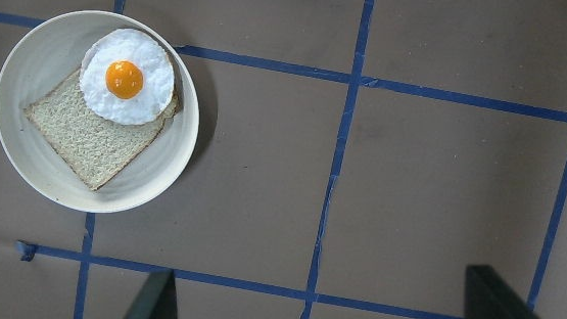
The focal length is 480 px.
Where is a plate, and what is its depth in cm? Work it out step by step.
Location: (51, 50)
Endpoints: (97, 11), (97, 212)
Apparent size = 212 - 11 = 201 px
Actual size ≈ 20.0 cm
Distance = focal length × actual size / apparent size = 480 × 20.0 / 201 = 47.8 cm
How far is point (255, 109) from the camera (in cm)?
49.2
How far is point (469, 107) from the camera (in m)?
0.49
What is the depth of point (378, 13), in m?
0.48
